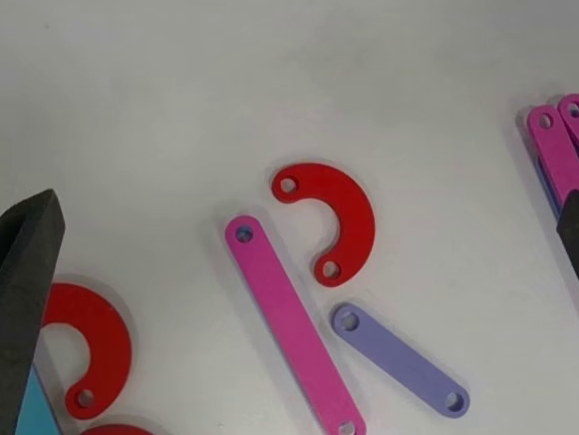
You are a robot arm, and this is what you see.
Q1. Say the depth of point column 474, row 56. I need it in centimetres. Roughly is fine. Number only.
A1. 38

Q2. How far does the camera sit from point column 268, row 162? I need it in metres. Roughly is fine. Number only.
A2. 0.35

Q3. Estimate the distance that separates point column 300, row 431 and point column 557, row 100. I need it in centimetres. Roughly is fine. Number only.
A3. 24

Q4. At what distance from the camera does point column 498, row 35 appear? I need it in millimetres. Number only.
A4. 388

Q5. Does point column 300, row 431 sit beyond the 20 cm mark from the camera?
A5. Yes.

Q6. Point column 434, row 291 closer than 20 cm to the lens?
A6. No.

